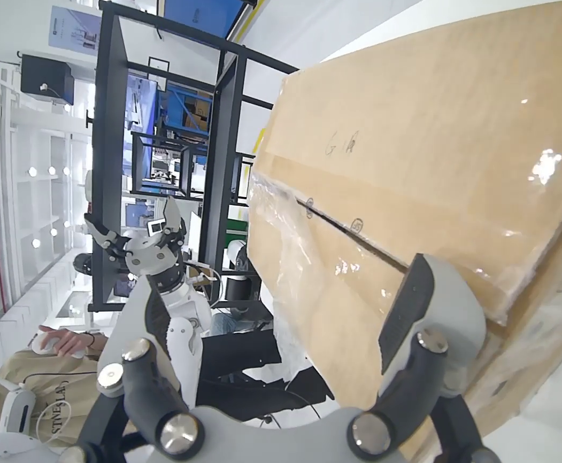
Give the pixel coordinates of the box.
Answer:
(435, 141)

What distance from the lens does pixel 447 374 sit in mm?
69

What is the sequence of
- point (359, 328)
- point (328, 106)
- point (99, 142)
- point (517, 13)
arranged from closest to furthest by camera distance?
1. point (517, 13)
2. point (359, 328)
3. point (328, 106)
4. point (99, 142)

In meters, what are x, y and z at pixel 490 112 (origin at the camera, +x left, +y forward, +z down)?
(-0.084, 0.098, -0.048)

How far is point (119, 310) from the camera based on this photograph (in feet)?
2.353

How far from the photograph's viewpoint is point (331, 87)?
211 millimetres

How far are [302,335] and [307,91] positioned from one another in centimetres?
22.7

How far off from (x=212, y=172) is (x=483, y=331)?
98.0cm

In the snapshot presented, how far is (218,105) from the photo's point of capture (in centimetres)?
95.2

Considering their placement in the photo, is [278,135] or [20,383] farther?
[20,383]

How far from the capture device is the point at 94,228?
0.382 metres

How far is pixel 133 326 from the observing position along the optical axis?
0.087 metres

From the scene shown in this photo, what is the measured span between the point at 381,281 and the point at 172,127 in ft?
9.891

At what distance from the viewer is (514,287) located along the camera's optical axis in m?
0.083

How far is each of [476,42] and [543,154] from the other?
0.063m

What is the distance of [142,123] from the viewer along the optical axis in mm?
2683

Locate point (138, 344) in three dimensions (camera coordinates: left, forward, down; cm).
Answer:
(4.3, 7.7, 3.5)

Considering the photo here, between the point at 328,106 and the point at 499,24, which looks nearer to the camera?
the point at 499,24
